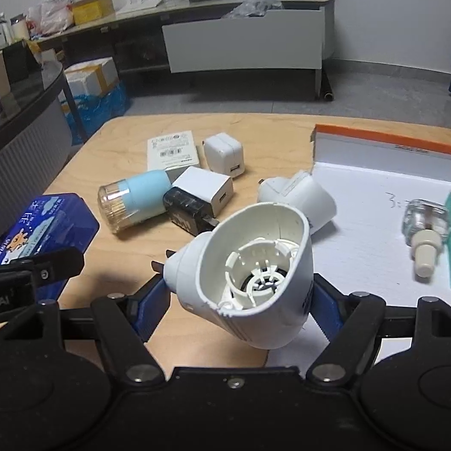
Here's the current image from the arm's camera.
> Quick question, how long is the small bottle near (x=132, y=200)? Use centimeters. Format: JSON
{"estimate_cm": 7}
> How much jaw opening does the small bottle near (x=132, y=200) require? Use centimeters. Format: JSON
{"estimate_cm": 4}
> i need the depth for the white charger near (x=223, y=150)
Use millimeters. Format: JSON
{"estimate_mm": 326}
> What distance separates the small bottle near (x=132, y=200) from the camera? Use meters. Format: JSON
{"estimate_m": 0.29}
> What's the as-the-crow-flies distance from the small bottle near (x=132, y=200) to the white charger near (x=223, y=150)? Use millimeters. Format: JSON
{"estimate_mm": 105}
